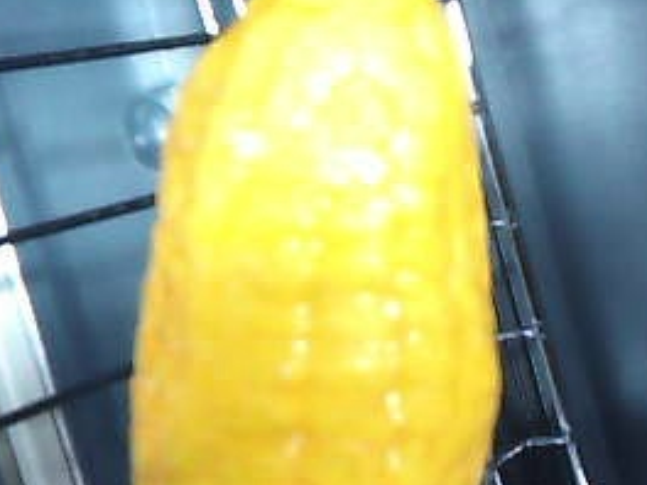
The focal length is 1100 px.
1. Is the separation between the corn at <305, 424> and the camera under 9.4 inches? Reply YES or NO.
YES
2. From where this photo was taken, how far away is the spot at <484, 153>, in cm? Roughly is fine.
30 centimetres
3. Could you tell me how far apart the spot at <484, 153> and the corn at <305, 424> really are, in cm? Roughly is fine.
21 centimetres
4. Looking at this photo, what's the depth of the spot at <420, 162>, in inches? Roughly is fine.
4 inches
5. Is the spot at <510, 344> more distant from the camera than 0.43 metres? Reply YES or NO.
NO
